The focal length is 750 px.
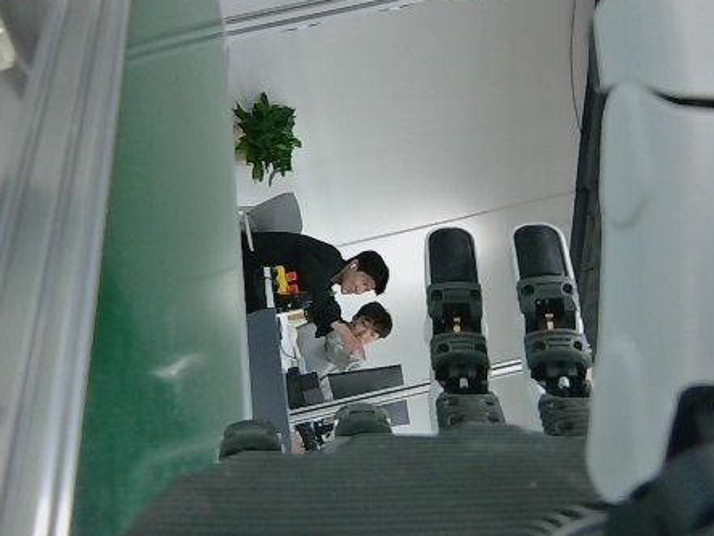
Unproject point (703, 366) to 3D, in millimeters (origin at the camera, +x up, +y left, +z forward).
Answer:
(-11, -39, 84)

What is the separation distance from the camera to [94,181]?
0.333m

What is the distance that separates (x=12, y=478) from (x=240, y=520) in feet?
0.569

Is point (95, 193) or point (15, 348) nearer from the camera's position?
point (15, 348)

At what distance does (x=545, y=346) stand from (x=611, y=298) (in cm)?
12.6

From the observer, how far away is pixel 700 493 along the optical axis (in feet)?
0.265

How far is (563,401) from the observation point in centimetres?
19.5

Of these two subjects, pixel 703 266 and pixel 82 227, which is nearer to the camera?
pixel 703 266

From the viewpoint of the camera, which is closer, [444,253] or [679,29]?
[679,29]

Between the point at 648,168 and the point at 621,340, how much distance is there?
2.2 cm

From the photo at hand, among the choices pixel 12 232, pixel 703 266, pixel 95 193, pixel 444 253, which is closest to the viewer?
pixel 703 266

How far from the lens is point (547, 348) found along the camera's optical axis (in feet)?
0.709

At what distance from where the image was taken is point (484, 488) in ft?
0.323

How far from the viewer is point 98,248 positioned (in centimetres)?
31.6

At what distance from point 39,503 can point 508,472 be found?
184 millimetres

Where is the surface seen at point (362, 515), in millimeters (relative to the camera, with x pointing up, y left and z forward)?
(-31, -1, 94)

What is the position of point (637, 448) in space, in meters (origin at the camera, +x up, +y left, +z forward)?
(-0.022, -0.034, 0.089)

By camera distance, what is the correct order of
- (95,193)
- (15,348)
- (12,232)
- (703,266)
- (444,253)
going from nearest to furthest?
(703,266) < (444,253) < (15,348) < (12,232) < (95,193)

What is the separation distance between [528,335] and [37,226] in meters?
0.201

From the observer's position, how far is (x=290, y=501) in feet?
0.322

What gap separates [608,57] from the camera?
9.6 cm

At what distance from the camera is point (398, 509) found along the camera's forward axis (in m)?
0.095

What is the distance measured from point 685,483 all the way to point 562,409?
10.9 cm
